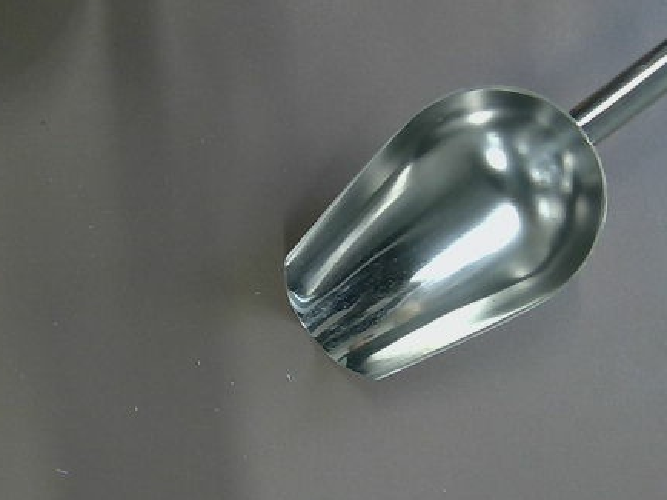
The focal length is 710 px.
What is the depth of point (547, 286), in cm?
30.6
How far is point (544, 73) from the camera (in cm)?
33.9
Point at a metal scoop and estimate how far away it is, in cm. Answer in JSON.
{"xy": [455, 233], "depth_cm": 31.3}
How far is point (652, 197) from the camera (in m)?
0.339
